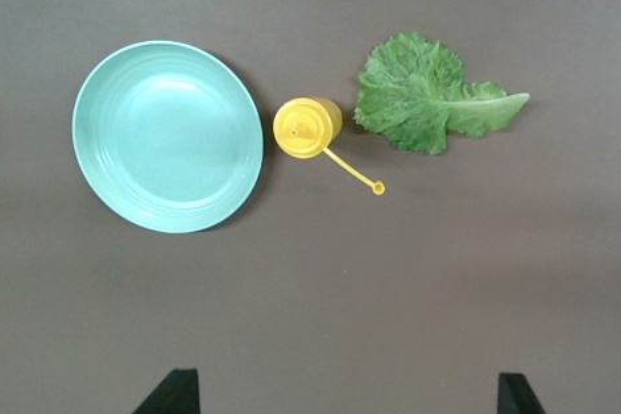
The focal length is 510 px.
Imagine arms parked at each side of the frame. Which arm, left or right, would need to stretch more to reach the ruffled lettuce leaf?
Options: left | right
left
Making a two-panel strip of the ruffled lettuce leaf and the yellow squeeze bottle at x=310, y=127 arranged as they are in the photo, which panel goes on the left, the ruffled lettuce leaf or the yellow squeeze bottle at x=310, y=127?
Options: the yellow squeeze bottle | the ruffled lettuce leaf
the yellow squeeze bottle
